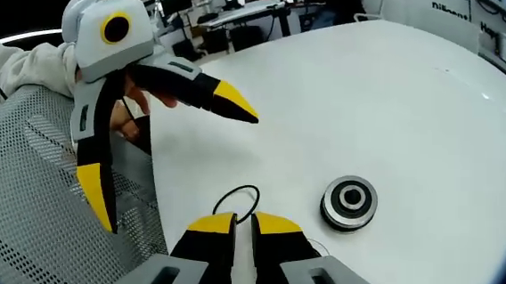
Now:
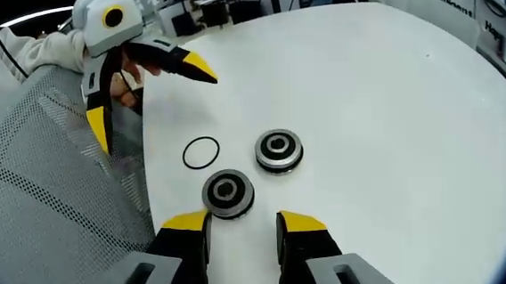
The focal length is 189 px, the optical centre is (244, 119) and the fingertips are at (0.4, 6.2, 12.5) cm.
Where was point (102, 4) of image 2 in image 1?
[101, 10]
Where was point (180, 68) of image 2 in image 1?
[207, 103]
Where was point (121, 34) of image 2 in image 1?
[126, 53]
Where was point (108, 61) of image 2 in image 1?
[106, 89]
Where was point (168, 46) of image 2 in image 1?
[191, 72]
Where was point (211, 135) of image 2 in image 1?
[247, 180]
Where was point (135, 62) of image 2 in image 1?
[142, 88]
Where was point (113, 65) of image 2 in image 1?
[113, 93]
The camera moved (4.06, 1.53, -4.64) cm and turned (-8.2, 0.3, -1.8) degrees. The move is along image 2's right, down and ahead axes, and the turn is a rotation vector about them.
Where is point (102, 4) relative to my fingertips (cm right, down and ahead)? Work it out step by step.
In image 1: (101, 10)
Lens distortion: too large to triangulate
Depth by eye ≈ 13.3 cm
Right of the camera ≈ -15.7 cm
Down from the camera ≈ -12.6 cm
From the fingertips = (right, down, depth) - fingertips = (-15.7, -12.6, 13.3) - (0.4, 6.2, 12.5) = (-16.1, -18.8, 0.8) cm
Between the fingers? no
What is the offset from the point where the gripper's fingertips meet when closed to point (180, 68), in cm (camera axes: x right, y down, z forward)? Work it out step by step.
In image 1: (207, 103)
Lens distortion: too large to triangulate
Depth by eye ≈ 20.6 cm
Right of the camera ≈ -7.5 cm
Down from the camera ≈ -5.9 cm
From the fingertips = (right, down, depth) - fingertips = (-7.5, -5.9, 20.6) - (0.4, 6.2, 12.5) = (-7.9, -12.1, 8.1) cm
Between the fingers? no
